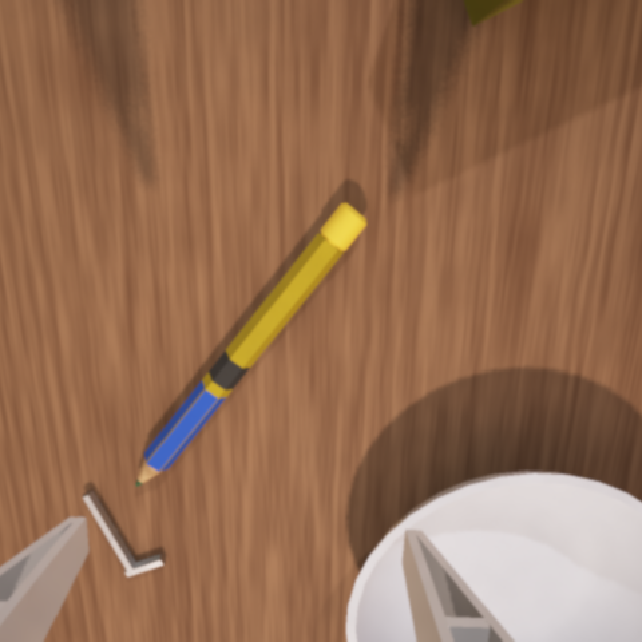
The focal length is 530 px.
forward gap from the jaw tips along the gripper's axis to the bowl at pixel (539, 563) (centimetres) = 7
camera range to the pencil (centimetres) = 16
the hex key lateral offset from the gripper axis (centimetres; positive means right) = -6
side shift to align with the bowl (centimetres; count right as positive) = +9
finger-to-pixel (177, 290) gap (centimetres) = 9
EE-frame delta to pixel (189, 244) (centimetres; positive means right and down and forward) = -2, -5, +7
